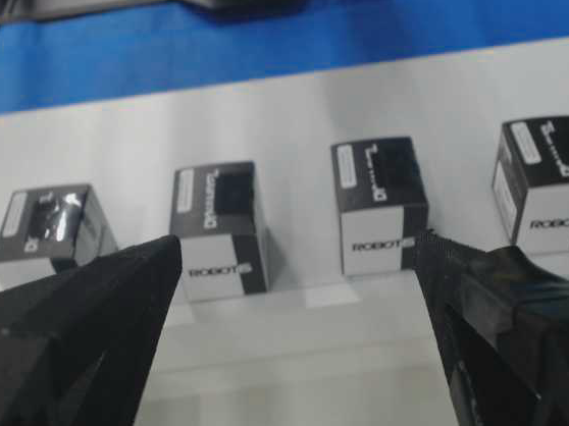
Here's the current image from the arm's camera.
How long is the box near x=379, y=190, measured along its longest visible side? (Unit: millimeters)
76 mm.
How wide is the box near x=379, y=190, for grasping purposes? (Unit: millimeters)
46 mm.
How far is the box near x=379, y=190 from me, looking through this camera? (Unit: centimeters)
35.7 cm.
